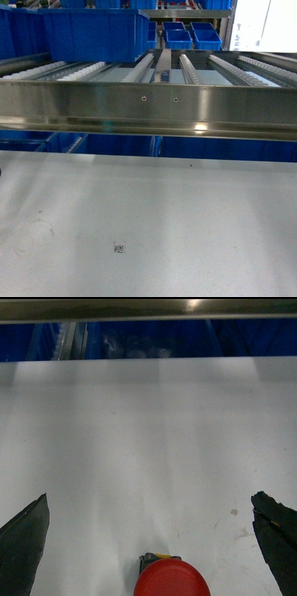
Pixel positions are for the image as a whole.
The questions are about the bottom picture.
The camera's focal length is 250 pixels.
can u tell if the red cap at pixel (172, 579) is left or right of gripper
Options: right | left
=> right
